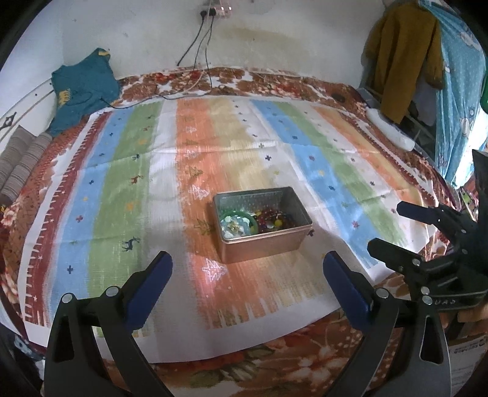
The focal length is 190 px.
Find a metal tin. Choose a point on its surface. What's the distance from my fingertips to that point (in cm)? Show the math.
Where the fingertips would meet: pixel (247, 250), depth ≈ 13.1 cm
Metal tin: pixel (249, 247), depth ≈ 26.1 cm
Ahead = object depth − fingertip depth = 26.1 − 13.1 = 13.0 cm
Right of the fingertips ≈ 0.4 cm
Down from the fingertips ≈ 3.0 cm
Total distance = √(ahead² + right² + down²) = √(13.0² + 0.4² + 3.0²) = 13.3 cm
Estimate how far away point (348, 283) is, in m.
0.075
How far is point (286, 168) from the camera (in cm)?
46.1
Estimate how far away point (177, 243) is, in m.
0.282
